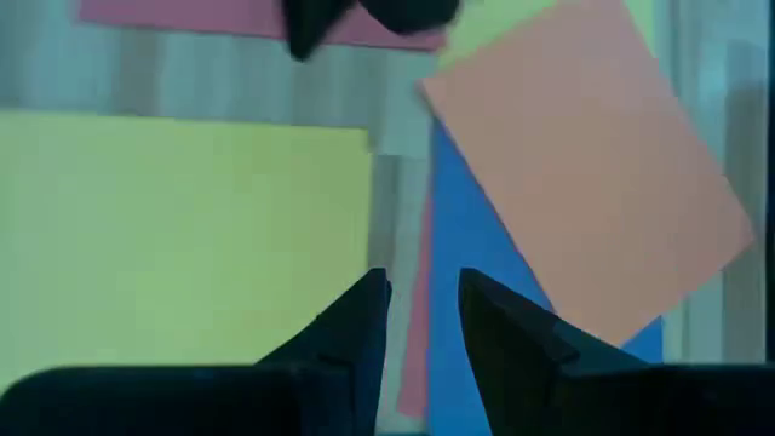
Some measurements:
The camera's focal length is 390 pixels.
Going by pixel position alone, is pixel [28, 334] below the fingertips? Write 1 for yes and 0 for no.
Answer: 1
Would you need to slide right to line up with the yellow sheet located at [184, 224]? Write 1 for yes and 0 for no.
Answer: 0
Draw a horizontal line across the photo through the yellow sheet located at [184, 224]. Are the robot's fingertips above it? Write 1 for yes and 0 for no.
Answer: 0
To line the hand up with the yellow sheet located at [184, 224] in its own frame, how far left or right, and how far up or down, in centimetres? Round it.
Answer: 17 centimetres left and 5 centimetres down
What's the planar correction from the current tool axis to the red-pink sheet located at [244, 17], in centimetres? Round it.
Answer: 14 centimetres left and 11 centimetres up
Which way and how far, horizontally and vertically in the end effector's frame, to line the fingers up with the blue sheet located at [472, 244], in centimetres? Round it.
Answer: 6 centimetres right and 8 centimetres down
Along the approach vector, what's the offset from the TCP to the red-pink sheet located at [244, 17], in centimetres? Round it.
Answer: 27 centimetres
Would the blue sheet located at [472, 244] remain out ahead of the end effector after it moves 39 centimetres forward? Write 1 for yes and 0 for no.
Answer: 0
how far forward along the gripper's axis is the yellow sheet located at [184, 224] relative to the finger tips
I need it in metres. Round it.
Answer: 0.19 metres
